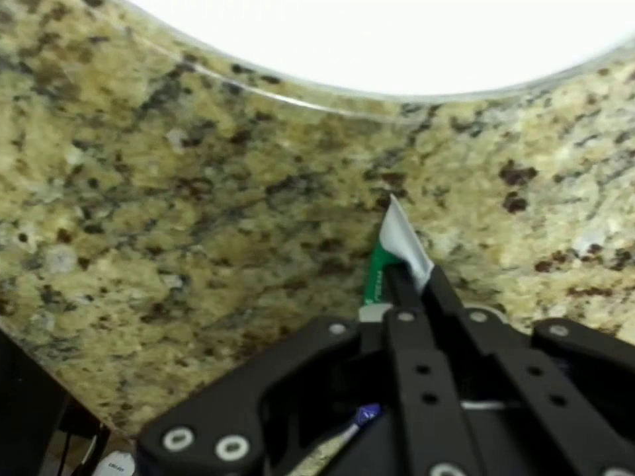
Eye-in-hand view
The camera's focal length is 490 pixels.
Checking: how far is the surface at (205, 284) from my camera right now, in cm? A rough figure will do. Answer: 19 cm
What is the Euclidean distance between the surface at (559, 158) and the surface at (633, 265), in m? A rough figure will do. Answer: 0.06 m
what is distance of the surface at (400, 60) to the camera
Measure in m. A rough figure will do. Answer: 0.17 m
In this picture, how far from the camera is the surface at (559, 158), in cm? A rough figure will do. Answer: 18 cm
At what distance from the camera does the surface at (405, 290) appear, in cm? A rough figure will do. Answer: 15 cm
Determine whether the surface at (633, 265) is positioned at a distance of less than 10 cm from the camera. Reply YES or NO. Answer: NO
